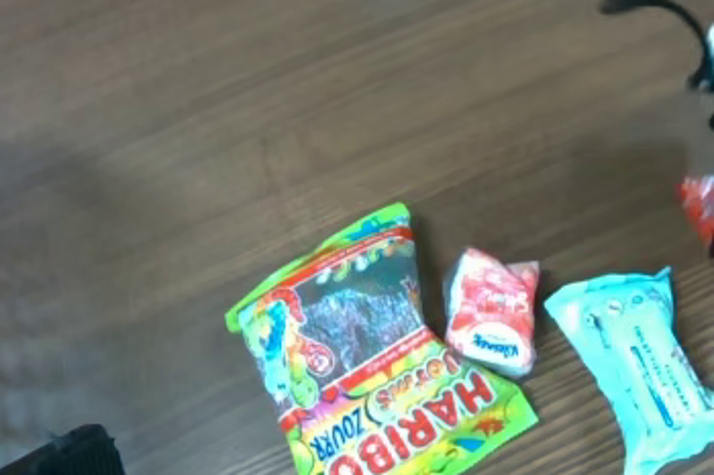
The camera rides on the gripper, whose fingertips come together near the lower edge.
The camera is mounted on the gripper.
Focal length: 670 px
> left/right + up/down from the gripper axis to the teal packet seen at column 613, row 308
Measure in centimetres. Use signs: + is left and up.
-9.6, -15.1
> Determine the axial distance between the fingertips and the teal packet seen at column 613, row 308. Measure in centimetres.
27.0
